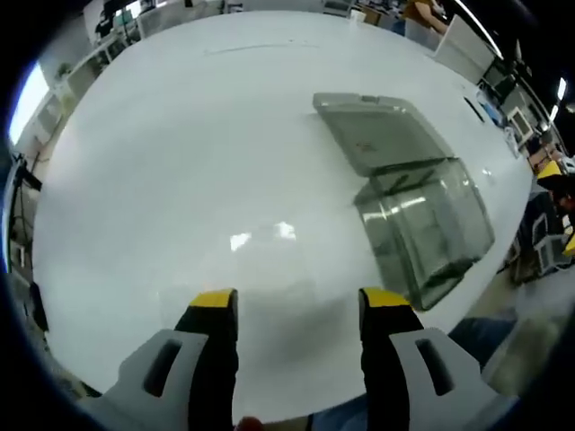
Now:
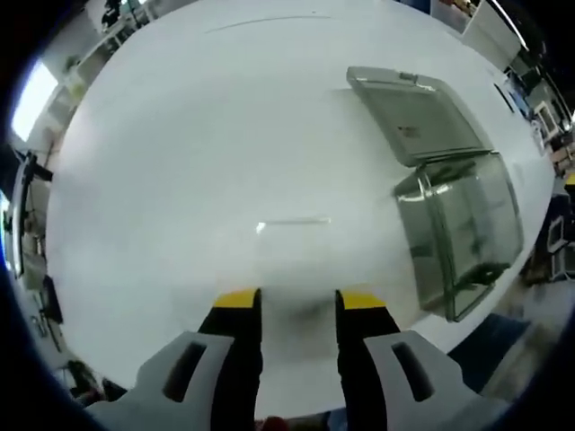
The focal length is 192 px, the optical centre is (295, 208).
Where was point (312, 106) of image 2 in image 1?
[281, 130]
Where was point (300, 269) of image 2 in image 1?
[273, 272]
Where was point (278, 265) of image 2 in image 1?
[253, 269]
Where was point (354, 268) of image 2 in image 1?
[322, 270]
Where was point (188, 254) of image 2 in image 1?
[171, 262]
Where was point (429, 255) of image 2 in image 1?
[391, 253]
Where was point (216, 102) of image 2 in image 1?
[196, 126]
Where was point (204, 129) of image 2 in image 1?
[186, 150]
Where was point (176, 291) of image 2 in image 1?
[160, 297]
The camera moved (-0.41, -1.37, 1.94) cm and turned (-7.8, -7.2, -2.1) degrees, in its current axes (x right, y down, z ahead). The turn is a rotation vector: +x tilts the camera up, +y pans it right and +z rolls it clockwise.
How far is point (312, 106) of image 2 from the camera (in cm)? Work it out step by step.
Match in image 1: (281, 130)
Lens distortion: too large to triangulate
Depth by eye: about 16.6 cm
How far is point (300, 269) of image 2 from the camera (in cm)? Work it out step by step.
Match in image 1: (273, 272)
Lens distortion: small
With the camera's turn undone = (273, 272) rotated by (7.8, 7.2, 2.1) degrees = (296, 243)
Disparity in y = 243 - 269 = -26 px
Pixels from centre = 243 - 208 = 35 px
Depth = (focal length * move down - pixels from centre * move ahead) / disparity = (192 * (-1.37) - 35 * 1.94) / (-26) = (-263.04 - 67.9) / (-26) = -330.94 / (-26) = 12.7 cm
